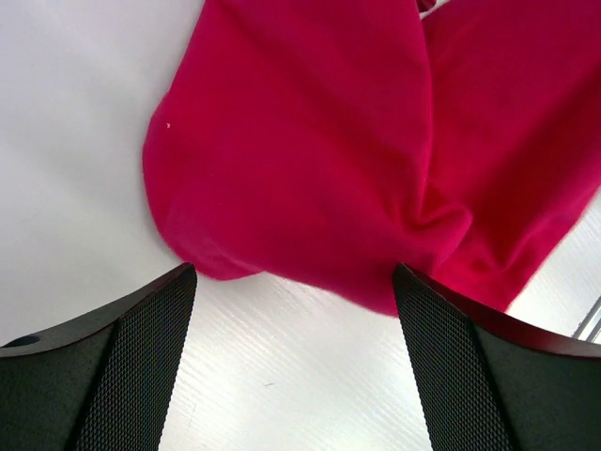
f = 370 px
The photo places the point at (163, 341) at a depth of 0.115 m.
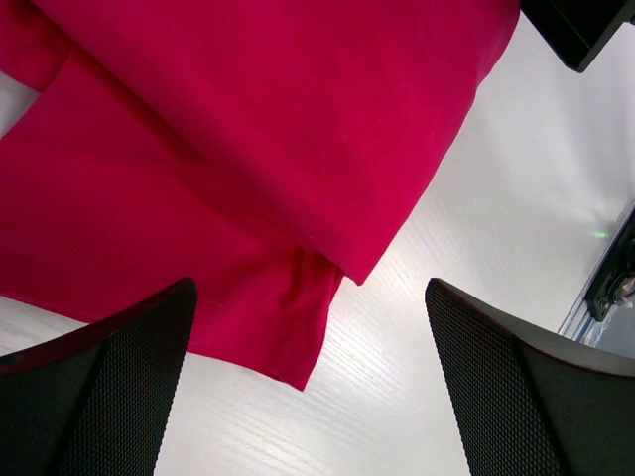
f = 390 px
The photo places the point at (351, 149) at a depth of 0.167 m.
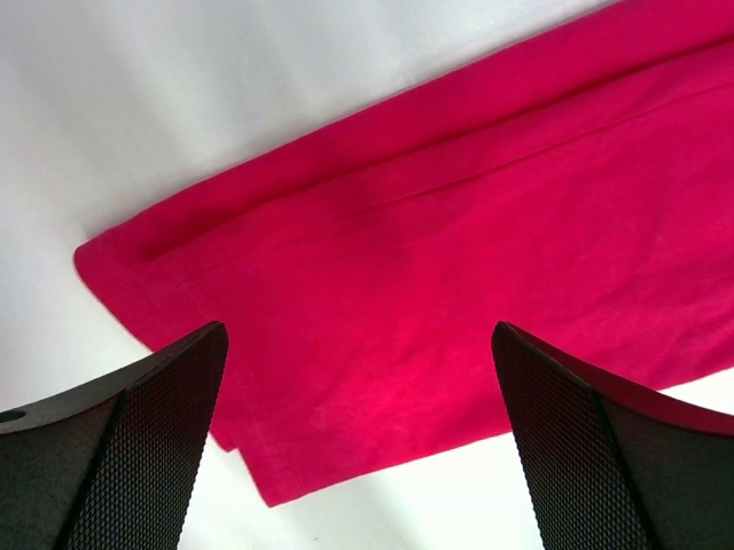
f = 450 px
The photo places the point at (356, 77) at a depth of 0.167 m.
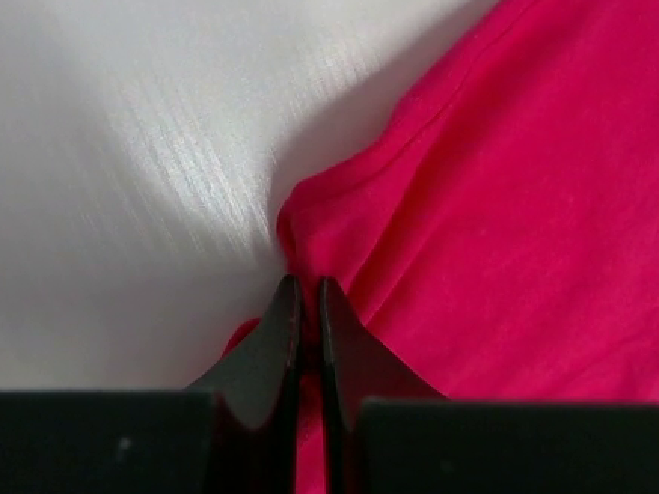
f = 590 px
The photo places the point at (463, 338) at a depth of 0.185 m.
